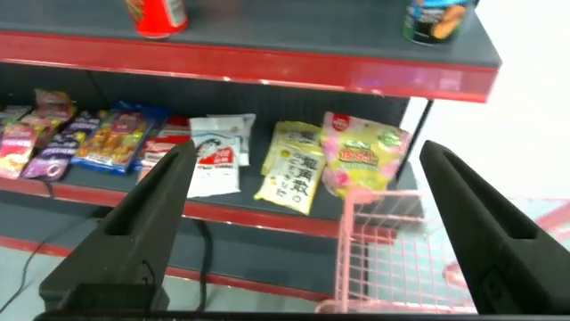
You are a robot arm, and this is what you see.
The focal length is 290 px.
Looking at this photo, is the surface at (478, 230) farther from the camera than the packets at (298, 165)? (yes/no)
No.
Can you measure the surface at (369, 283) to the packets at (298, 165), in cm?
50.1 cm.
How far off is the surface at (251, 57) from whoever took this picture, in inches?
14.0 in.
